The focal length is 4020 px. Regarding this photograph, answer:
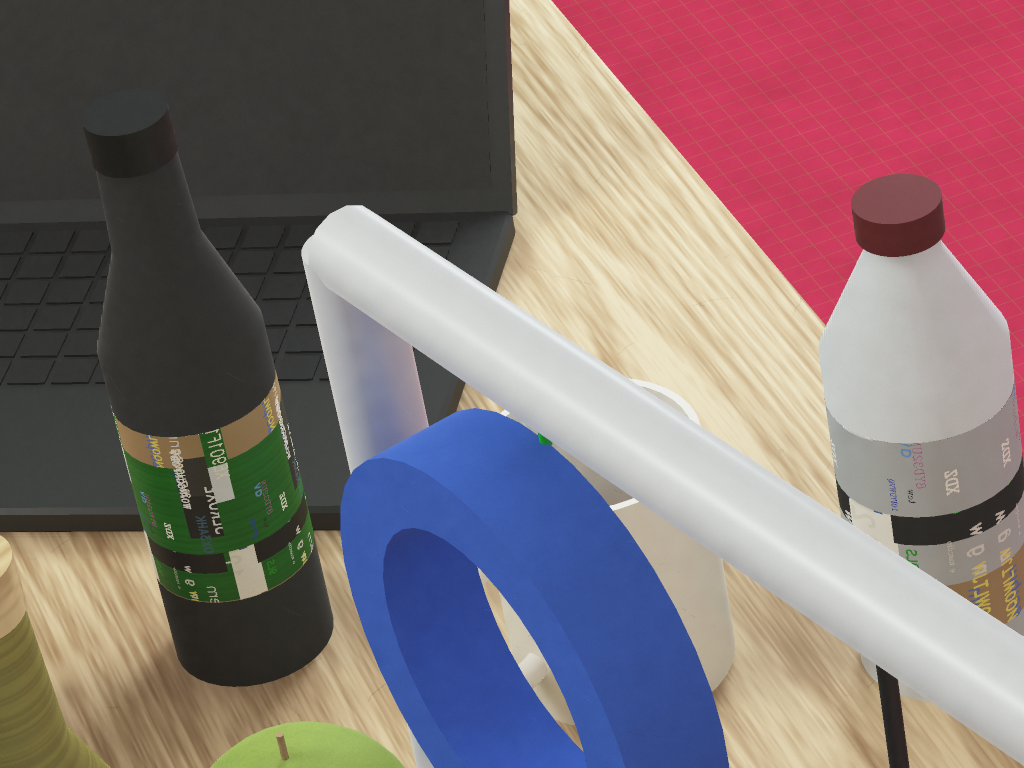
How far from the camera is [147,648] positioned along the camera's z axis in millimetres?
1503

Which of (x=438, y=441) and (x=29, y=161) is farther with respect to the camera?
(x=29, y=161)

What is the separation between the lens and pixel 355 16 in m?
1.694

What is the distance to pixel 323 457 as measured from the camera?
5.132 feet

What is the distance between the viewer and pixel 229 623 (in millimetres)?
1458

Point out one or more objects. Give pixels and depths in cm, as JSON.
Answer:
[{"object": "bottle", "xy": [200, 417], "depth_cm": 140.6}]

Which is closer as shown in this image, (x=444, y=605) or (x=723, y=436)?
(x=444, y=605)

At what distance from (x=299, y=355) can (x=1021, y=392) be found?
1185mm

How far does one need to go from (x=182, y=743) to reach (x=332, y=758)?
150 millimetres

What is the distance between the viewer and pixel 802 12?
3182mm

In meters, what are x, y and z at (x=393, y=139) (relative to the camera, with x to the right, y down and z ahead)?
(-0.050, -0.103, 1.696)

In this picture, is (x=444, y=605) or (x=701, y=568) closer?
(x=444, y=605)

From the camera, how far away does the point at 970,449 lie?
1.347 m

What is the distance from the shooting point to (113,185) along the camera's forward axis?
4.495 ft

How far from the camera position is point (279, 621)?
1463 mm

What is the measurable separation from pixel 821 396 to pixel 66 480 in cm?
29.8

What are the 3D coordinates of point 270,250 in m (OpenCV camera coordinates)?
(-0.102, -0.056, 1.691)

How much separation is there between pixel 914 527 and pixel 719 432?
204mm
